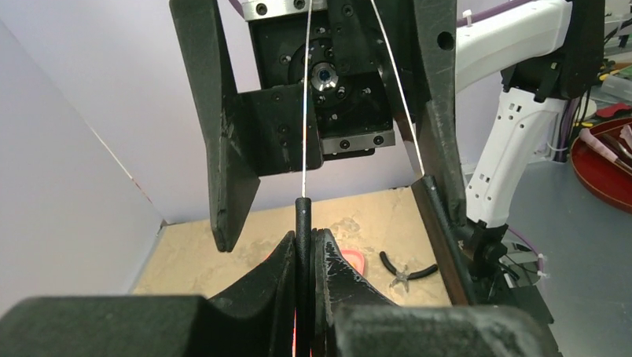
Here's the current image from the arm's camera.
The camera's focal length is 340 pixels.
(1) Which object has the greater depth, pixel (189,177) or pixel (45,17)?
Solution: pixel (189,177)
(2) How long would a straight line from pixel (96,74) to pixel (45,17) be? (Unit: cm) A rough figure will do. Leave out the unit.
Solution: 12
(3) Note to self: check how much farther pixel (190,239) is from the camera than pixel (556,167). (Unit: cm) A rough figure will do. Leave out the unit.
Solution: 16
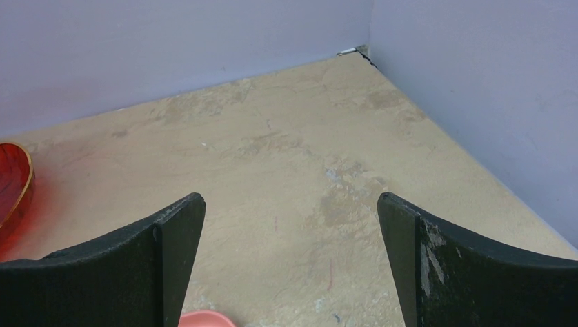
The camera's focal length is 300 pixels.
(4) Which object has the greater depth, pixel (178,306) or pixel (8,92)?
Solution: pixel (8,92)
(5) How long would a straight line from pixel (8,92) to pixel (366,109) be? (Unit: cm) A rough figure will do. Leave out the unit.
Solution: 53
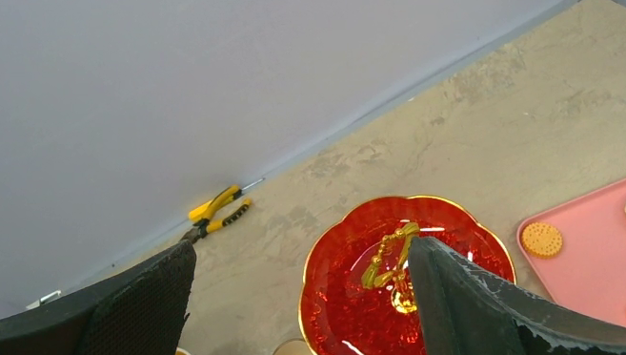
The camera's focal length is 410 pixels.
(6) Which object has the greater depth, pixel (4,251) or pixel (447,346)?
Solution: pixel (4,251)
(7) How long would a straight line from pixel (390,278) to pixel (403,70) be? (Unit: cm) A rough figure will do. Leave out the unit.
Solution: 48
